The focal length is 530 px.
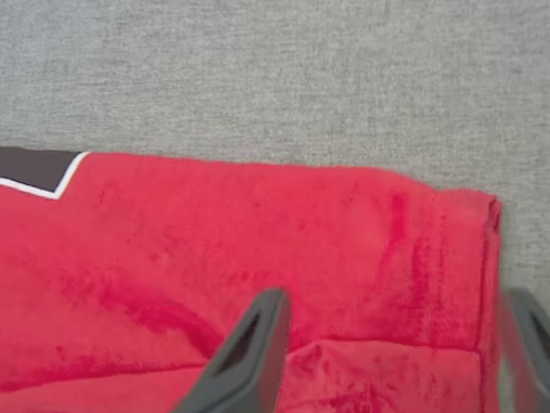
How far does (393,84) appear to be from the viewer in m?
0.187

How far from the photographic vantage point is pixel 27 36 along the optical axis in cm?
25.2

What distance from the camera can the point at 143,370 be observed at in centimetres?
18.6

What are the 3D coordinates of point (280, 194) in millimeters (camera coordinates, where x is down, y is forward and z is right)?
(-4, 183, 2)

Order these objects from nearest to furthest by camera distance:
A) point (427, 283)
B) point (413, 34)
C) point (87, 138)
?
point (427, 283) → point (413, 34) → point (87, 138)

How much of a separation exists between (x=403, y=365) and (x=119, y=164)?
0.402 feet

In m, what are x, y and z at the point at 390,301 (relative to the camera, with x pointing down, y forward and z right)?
(0.029, 0.159, 0.035)

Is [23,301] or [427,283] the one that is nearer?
[427,283]

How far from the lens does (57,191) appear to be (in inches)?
8.26

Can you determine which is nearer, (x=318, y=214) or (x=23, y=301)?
(x=318, y=214)

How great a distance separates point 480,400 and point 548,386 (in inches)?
3.15

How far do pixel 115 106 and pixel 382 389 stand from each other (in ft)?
0.485

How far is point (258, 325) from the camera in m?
0.095

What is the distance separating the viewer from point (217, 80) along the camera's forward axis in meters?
0.212

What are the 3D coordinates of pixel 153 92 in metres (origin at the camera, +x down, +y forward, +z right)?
(-0.042, 0.220, -0.044)

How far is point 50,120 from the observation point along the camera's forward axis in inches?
9.19

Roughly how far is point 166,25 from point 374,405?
16.5 centimetres

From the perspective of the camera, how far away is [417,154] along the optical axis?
0.178 meters

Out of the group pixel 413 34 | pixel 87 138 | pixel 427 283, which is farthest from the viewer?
pixel 87 138

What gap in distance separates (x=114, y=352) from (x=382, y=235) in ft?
0.330

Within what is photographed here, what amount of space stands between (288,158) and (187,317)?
6.4cm

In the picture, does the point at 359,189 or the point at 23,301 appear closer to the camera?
the point at 359,189

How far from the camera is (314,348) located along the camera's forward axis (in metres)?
0.162
